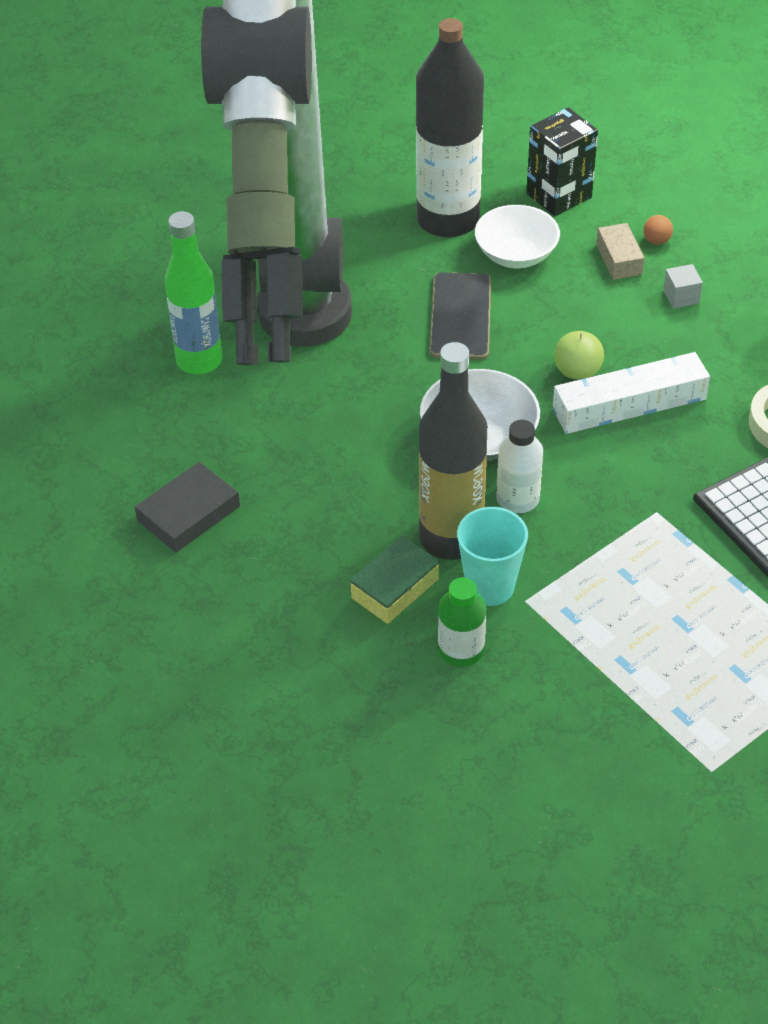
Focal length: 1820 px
[request] For a 0.029 m opening, is the cube at (682, 286) narrow enough? Return JSON.
[reply] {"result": false}
[request] Hey, how wide's the cup, in meters? Return JSON.
[reply] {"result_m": 0.07}
[request] Report the longest visible dimension of the cup. Answer in meters. Return JSON.
[reply] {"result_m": 0.11}
